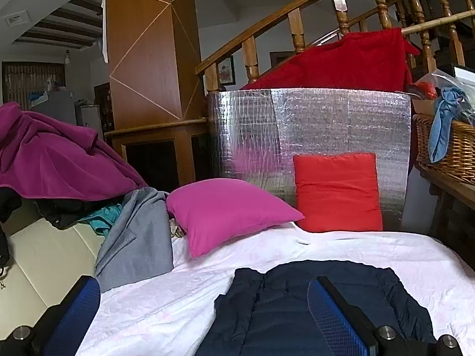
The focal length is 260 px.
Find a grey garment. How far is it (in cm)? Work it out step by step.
Pixel: (137, 240)
Edge pixels: (102, 242), (171, 235)
Size in pixels = sqrt((171 - 102)^2 + (242 - 235)^2) = 69 px
Physical size ≈ 23.0 cm
Distance = focal length * physical size / size in pixels = 260 * 23.0 / 69 = 86.7 cm
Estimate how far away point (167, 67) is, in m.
0.999
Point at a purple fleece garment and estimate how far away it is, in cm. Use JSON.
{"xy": [42, 156], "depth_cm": 62.9}
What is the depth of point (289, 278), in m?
0.564
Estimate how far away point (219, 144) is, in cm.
125.1
